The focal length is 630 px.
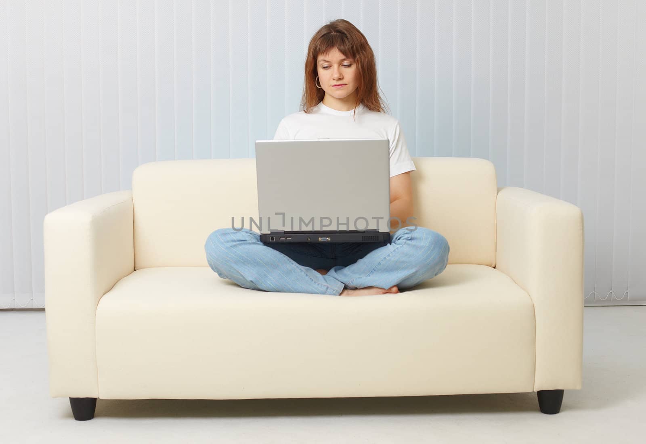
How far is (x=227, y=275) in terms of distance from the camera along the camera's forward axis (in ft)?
5.79

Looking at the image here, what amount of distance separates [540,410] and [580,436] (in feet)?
0.59

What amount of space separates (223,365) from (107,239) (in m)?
0.50

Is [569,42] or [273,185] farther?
[569,42]

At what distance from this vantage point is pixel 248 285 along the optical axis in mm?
1753

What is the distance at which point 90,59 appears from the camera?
2.95 metres

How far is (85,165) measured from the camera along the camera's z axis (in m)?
2.99

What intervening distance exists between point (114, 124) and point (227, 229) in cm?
147

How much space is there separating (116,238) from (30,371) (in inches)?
24.9

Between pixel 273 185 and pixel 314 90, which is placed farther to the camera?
pixel 314 90

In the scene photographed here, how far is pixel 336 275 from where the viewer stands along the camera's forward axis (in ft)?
5.83

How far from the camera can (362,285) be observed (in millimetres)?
1715

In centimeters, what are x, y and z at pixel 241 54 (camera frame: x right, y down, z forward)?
(-38, -79, 294)

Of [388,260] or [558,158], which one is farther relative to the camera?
[558,158]

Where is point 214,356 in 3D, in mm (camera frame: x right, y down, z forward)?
(-278, 346, 1618)

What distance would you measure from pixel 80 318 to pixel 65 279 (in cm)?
11

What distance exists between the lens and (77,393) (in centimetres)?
164

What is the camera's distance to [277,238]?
167cm

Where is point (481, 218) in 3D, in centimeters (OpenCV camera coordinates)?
(53, -1, 211)

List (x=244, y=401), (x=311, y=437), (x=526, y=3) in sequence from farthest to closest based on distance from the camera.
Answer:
1. (x=526, y=3)
2. (x=244, y=401)
3. (x=311, y=437)

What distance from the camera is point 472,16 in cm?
294

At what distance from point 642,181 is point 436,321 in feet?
6.43

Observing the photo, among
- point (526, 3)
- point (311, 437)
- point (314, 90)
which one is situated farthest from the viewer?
point (526, 3)
